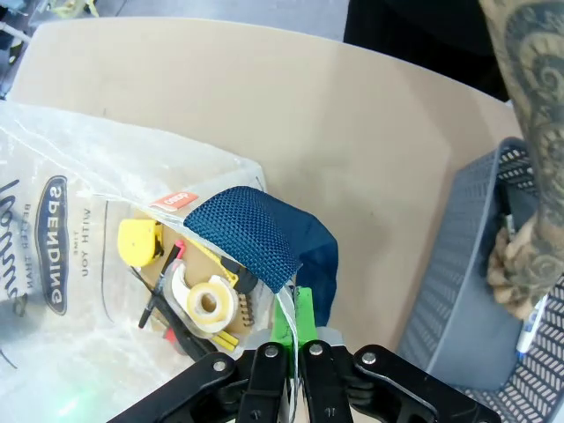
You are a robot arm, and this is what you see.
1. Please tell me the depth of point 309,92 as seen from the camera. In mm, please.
about 362 mm
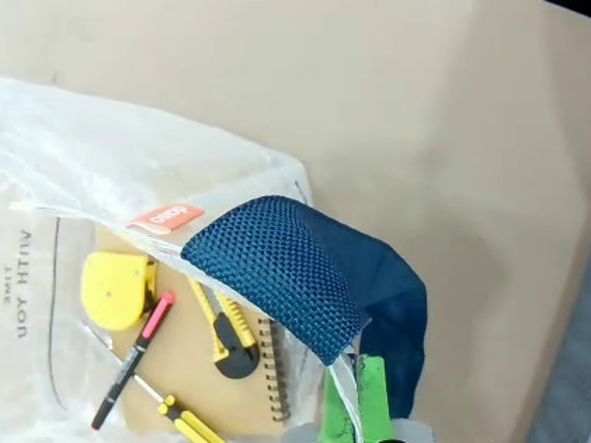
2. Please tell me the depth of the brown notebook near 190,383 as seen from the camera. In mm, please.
about 362 mm
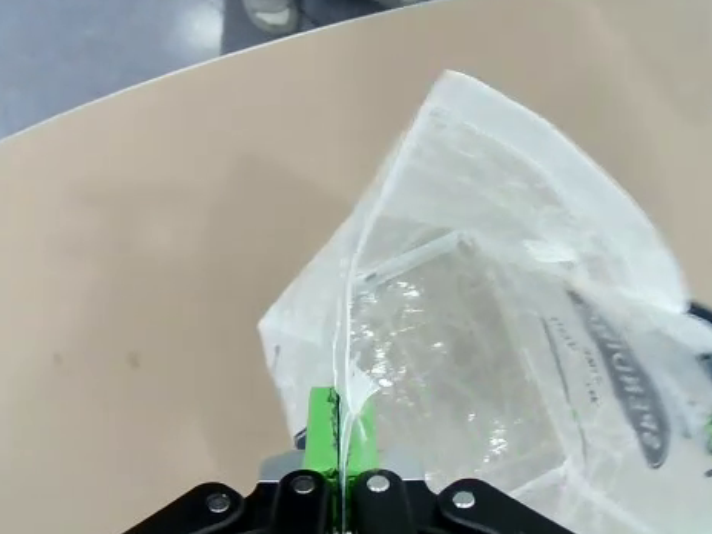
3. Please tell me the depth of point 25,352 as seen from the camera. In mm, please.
about 363 mm
